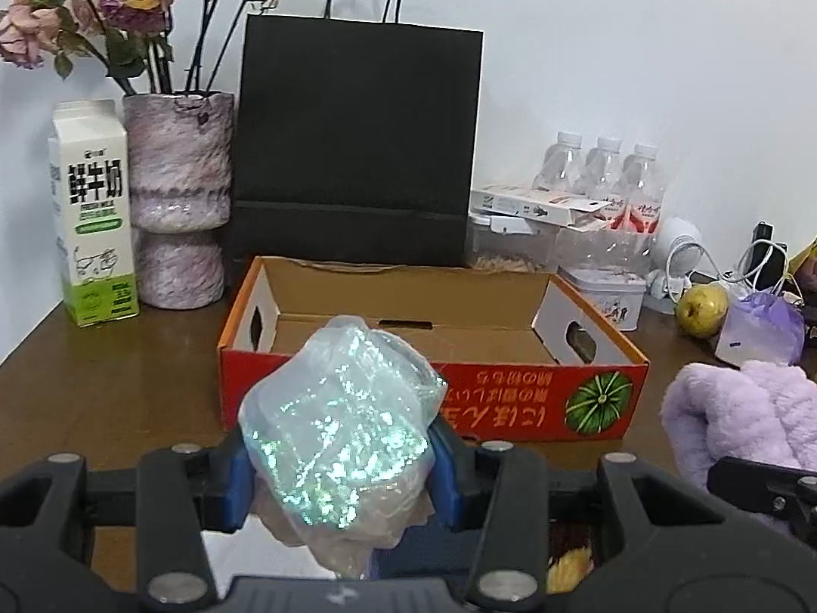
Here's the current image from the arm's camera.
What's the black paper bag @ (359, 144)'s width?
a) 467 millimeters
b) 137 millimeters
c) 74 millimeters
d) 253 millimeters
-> d
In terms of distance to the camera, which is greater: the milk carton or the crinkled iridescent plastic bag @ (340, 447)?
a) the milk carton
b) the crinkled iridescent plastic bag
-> a
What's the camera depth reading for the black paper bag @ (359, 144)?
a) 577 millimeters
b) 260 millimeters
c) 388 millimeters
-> a
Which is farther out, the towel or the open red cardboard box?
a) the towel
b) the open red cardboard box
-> b
